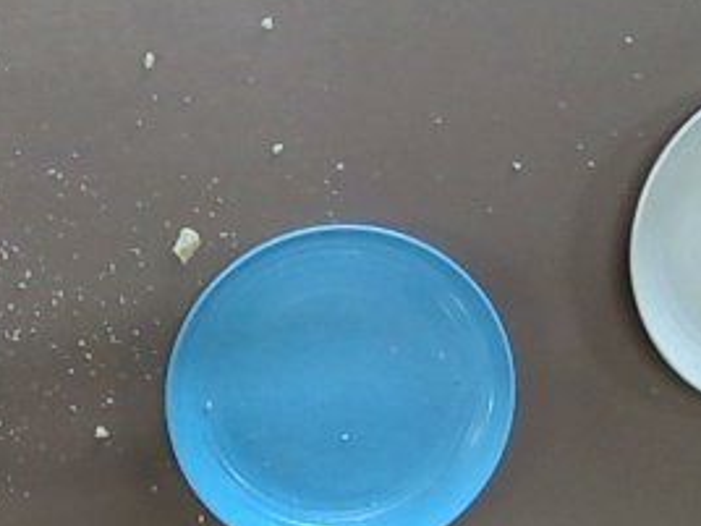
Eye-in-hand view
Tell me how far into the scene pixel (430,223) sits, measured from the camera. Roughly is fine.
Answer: 60 centimetres
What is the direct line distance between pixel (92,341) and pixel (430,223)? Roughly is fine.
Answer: 21 centimetres
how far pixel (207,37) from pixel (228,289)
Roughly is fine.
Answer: 14 centimetres
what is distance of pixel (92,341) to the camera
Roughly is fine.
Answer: 58 centimetres
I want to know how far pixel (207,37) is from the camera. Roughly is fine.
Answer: 56 centimetres
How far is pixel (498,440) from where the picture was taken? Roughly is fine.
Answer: 60 centimetres
